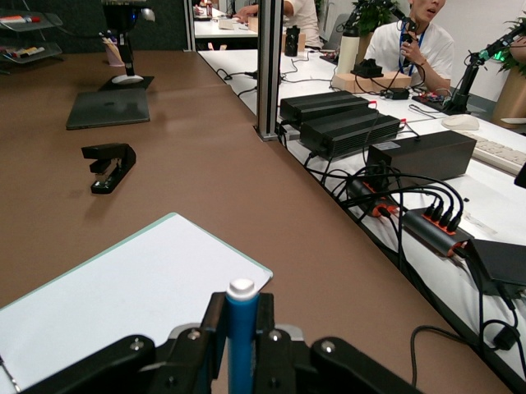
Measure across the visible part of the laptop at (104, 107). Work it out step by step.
Real size ≈ 21.4 cm
Edges: (71, 111), (147, 104)
Apparent size = √((147 − 71)² + (111 − 104)²) = 76 px
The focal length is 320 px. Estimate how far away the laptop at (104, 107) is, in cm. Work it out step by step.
Distance from the camera = focal length × real size ÷ apparent size = 320 × 21.4 ÷ 76 = 90.1 cm
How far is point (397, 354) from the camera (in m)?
0.35
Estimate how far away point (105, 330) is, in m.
0.36
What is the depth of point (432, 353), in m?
0.35
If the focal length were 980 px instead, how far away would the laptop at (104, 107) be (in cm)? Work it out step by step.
Distance from the camera = focal length × real size ÷ apparent size = 980 × 21.4 ÷ 76 = 275.9 cm
